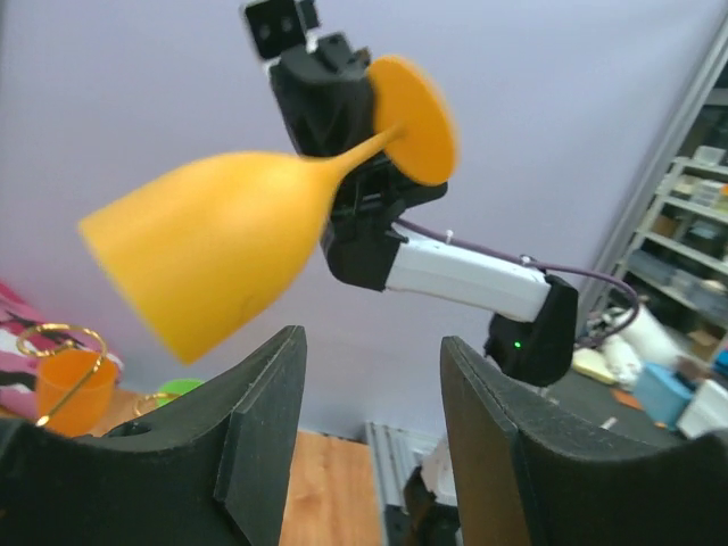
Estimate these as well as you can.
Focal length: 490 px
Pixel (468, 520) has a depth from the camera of 4.0 inches.
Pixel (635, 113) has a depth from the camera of 31.1 inches.
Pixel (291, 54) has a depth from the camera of 13.8 inches.
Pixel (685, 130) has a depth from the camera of 31.1 inches.
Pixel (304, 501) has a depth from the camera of 28.8 inches.
